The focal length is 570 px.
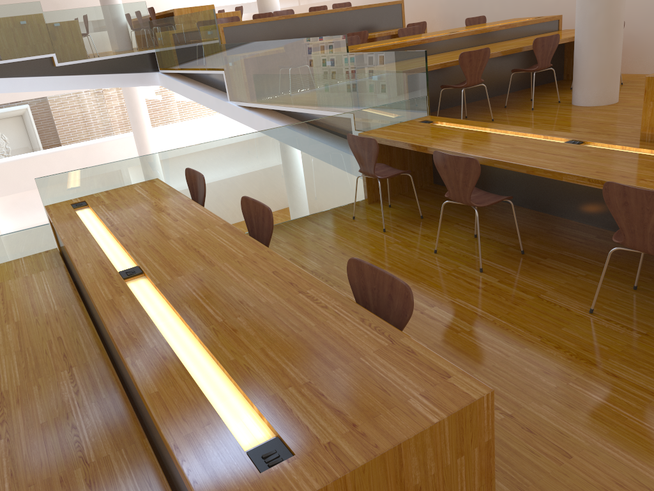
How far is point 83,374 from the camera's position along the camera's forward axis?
234 cm

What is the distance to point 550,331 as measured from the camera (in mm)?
2736

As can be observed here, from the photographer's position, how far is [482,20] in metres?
7.80

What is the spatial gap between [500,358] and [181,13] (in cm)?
936

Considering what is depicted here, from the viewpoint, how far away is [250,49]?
7.13 m

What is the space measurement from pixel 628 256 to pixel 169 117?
1333 cm

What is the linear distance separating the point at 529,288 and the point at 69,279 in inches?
104

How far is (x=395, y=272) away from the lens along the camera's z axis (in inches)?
139

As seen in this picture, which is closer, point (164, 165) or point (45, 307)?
point (45, 307)

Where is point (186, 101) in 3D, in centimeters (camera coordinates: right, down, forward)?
(-370, -378, 1494)

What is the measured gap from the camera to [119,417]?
2050mm

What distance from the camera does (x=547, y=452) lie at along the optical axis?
6.67ft

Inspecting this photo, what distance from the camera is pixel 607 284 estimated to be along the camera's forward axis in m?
3.09

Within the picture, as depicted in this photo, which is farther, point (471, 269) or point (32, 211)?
point (32, 211)

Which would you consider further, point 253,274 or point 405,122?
point 405,122

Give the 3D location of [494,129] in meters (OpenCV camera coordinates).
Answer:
(1.24, -0.85, 4.18)

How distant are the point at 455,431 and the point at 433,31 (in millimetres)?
9454

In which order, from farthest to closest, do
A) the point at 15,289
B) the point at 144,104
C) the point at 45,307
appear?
the point at 144,104
the point at 15,289
the point at 45,307

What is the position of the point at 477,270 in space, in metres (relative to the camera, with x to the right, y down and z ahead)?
(0.91, 0.15, 3.43)

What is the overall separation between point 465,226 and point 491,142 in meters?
0.63

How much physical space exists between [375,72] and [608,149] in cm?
259

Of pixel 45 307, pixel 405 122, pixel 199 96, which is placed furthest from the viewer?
pixel 199 96

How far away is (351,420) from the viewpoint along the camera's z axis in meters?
1.41
